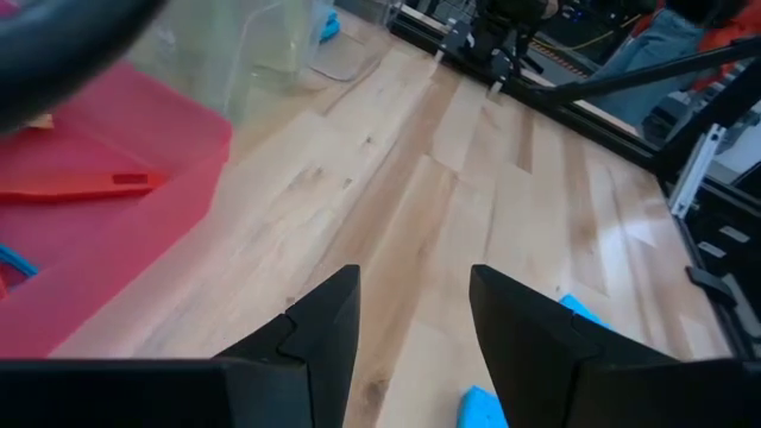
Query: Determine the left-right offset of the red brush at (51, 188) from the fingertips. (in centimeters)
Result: 21.4 cm left.
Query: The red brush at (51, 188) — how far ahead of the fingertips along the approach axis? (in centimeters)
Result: 12.9 cm.
